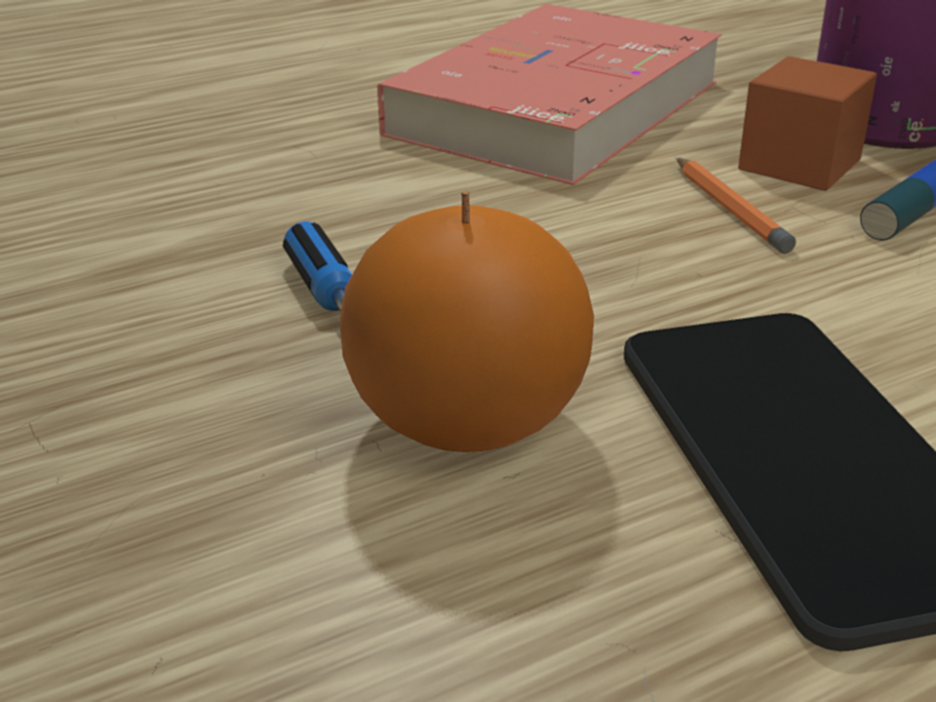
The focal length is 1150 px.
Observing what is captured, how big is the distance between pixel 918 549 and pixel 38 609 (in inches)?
9.82

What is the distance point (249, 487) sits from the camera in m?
0.367

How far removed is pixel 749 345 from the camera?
16.53 inches

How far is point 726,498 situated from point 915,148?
324mm

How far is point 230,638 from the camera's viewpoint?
1.025 ft

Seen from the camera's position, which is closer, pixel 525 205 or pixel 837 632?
pixel 837 632

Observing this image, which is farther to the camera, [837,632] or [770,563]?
[770,563]

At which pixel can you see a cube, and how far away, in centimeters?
(805, 122), 54.0 centimeters

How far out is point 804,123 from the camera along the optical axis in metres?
0.541

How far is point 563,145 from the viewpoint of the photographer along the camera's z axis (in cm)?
55.4

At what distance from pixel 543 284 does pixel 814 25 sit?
51.6cm

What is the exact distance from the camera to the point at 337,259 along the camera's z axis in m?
0.458

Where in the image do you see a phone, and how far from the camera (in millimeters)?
(803, 471), 358 millimeters

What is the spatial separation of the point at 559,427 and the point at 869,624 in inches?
4.91

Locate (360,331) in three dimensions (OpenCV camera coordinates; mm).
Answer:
(-33, -6, 350)

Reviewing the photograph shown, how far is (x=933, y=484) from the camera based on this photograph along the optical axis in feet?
1.156

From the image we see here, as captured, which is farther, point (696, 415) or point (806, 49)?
point (806, 49)

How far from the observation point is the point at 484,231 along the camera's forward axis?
1.149ft

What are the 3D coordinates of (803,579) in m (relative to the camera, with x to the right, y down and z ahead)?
(0.093, 0.063, 0.318)
